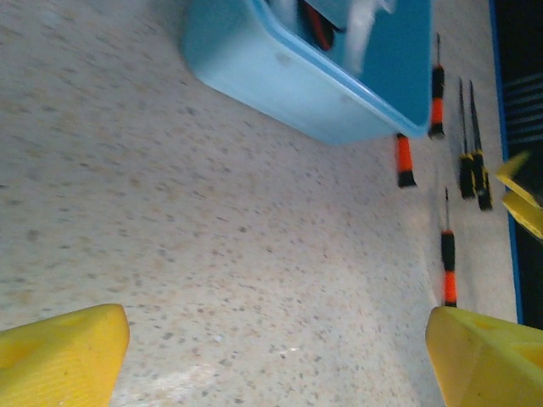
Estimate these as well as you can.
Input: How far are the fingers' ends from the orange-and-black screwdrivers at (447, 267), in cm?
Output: About 33.5 cm.
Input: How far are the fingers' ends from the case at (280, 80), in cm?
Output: About 12.3 cm.
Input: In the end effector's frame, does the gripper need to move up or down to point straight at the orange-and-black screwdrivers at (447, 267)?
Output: Down.
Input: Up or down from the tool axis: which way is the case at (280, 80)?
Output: Up.
